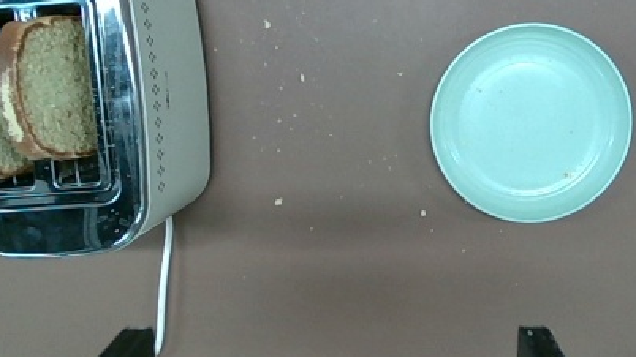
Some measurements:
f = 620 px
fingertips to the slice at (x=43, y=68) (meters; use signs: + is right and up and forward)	-0.229, 0.066, 0.280
